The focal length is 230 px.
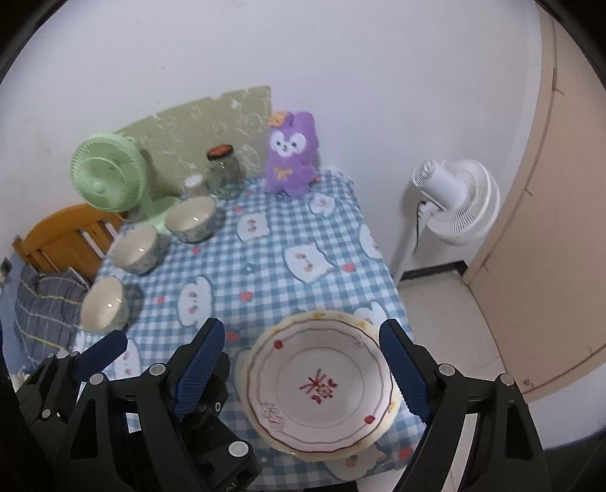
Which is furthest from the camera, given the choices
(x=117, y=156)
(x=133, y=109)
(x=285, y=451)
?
(x=133, y=109)

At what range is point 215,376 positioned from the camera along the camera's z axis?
100 millimetres

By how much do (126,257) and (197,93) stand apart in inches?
17.34

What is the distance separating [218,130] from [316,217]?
0.362 m

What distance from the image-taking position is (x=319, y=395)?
0.263 m

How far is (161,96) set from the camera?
1.358 ft

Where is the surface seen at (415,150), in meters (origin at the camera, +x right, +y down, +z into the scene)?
(0.376, -0.360, 0.644)

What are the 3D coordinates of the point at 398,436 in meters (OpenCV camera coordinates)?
(0.133, 0.242, 0.231)

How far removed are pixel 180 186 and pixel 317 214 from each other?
0.443 m

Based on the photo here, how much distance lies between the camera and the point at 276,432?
0.212 metres

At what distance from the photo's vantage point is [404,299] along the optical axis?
118.9 cm

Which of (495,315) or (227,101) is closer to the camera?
(227,101)

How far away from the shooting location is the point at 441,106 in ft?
1.698

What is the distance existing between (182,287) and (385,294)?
0.384 m

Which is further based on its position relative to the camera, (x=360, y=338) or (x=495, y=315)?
(x=495, y=315)

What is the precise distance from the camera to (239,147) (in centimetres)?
58.1

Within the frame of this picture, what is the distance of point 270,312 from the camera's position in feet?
1.237
